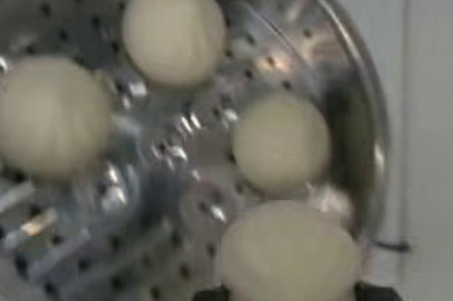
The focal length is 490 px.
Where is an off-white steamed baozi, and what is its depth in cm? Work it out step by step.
Location: (49, 103)
Edge pixels: (4, 74), (92, 162)
Apparent size = √((92 − 4)² + (162 − 74)²) = 124 px
Physical size ≈ 7.2 cm
Distance from the camera = focal length × physical size / apparent size = 490 × 7.2 / 124 = 28.5 cm
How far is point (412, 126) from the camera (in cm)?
60.7
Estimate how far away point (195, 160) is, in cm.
36.5
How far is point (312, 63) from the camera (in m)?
0.389
